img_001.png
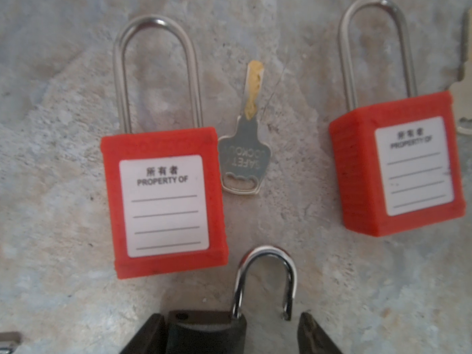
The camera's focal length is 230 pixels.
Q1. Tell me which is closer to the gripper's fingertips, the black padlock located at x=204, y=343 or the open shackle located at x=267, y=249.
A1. The black padlock

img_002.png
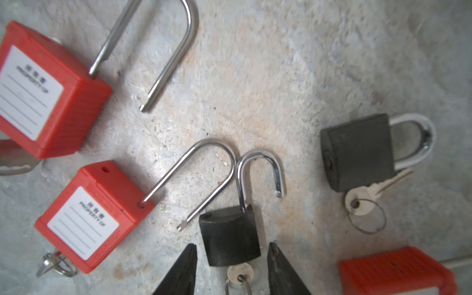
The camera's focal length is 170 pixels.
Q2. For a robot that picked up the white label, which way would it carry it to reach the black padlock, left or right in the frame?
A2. Right

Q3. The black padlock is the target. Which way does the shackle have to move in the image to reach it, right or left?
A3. Right

